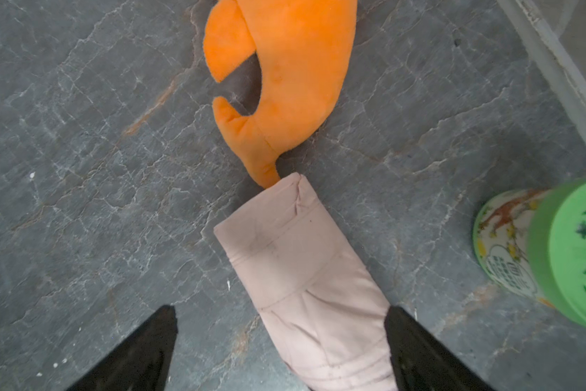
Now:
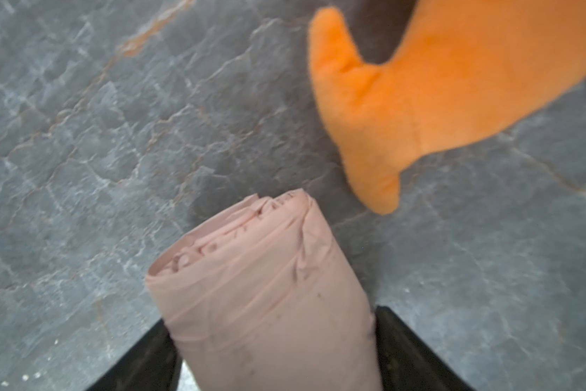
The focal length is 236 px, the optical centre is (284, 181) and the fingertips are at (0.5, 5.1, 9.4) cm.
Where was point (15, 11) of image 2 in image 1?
[66, 123]
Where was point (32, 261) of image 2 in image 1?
[66, 271]
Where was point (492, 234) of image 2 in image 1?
[342, 195]
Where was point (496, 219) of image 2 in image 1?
[342, 186]
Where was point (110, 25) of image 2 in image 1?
[119, 121]
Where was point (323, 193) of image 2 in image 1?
[243, 190]
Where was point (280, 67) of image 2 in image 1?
[211, 127]
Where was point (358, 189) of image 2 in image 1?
[254, 178]
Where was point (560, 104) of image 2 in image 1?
[356, 120]
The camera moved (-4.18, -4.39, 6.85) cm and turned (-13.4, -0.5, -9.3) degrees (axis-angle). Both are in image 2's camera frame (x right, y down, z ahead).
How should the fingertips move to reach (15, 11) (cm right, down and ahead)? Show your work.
In image 1: (66, 123)
Lens distortion: small
With the camera's turn undone = (66, 123) rotated by (13.4, 0.5, 9.3) degrees = (64, 21)
Parallax in x = 64 - 15 = 49 px
Pixels from centre = 64 - 284 = -220 px
Depth = (focal length * move right - pixels from centre * move ahead) / parallax = (236 * (-4.18) - (-220) * 6.85) / 49 = (-986.48 - (-1507)) / 49 = 520.52 / 49 = 10.6 cm
Right of the camera ≈ -12.1 cm
Down from the camera ≈ -7.1 cm
Offset = (right, down, depth) - fingertips = (-12.1, -7.1, 10.6) - (0.5, 5.1, 9.4) = (-12.6, -12.2, 1.2) cm
Between the fingers? no
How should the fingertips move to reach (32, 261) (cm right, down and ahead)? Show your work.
In image 1: (66, 271)
Lens distortion: small
With the camera's turn undone = (66, 271) rotated by (13.4, 0.5, 9.3) degrees = (72, 178)
Parallax in y = 178 - 261 = -83 px
Pixels from centre = 178 - 181 = -3 px
Depth = (focal length * move down - pixels from centre * move ahead) / parallax = (236 * (-4.39) - (-3) * 6.85) / (-83) = (-1036.04 - (-20.55)) / (-83) = -1015.49 / (-83) = 12.2 cm
Right of the camera ≈ -13.0 cm
Down from the camera ≈ 3.9 cm
Offset = (right, down, depth) - fingertips = (-13.0, 3.9, 12.2) - (0.5, 5.1, 9.4) = (-13.5, -1.2, 2.8) cm
Between the fingers? no
